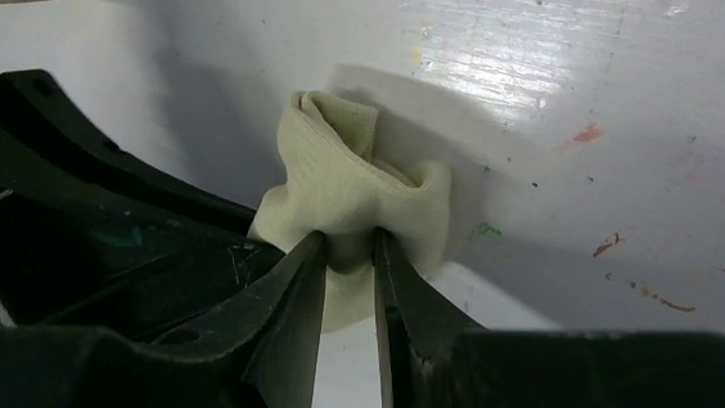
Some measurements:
Does the ray from the fingers go within 10 millimetres of the sock at pixel [351, 197]? -> no
